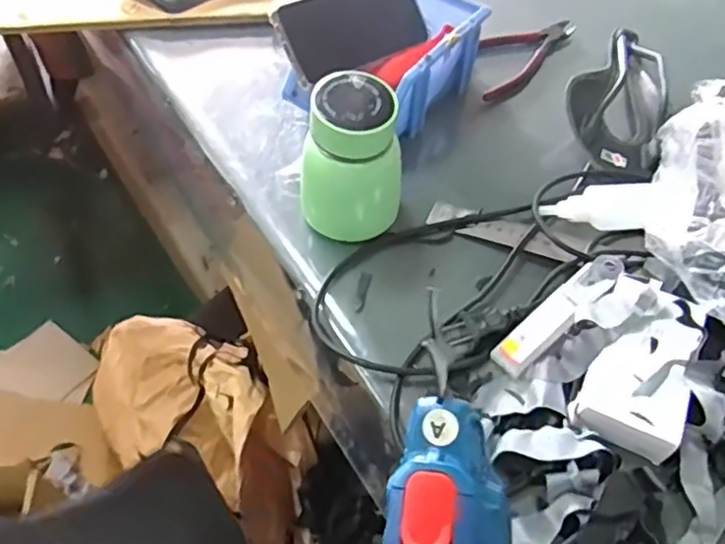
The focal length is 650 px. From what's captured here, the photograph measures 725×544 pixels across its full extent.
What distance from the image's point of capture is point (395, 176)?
0.520 meters

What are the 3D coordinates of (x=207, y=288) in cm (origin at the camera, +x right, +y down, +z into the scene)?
(-32.1, 3.4, 134.9)

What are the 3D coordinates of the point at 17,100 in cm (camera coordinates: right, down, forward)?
(-91.0, -45.2, 171.5)

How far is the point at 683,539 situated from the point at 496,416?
13.6cm

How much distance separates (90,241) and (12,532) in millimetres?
1466

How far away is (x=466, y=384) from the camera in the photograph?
0.472 meters

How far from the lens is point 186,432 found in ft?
3.542

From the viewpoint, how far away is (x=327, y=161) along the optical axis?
0.499 meters

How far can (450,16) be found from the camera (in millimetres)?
662

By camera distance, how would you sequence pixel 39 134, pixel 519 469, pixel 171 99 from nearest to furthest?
1. pixel 519 469
2. pixel 171 99
3. pixel 39 134

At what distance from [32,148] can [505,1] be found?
4.675 ft

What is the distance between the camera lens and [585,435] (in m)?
0.425

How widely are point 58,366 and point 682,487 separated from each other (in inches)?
50.42

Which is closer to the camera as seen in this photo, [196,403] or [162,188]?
[196,403]

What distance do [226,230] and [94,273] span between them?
1.412ft

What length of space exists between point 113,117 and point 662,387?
4.902 ft

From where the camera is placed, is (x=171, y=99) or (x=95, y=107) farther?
(x=95, y=107)

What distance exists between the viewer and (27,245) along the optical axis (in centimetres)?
157.7

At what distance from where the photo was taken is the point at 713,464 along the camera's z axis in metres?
0.444

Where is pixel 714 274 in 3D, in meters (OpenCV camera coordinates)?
(0.252, 0.002, 0.466)

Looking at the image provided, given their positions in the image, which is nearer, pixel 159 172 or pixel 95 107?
pixel 159 172

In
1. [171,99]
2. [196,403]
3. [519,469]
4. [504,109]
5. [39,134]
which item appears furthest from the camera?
[39,134]

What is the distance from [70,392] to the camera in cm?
135.6
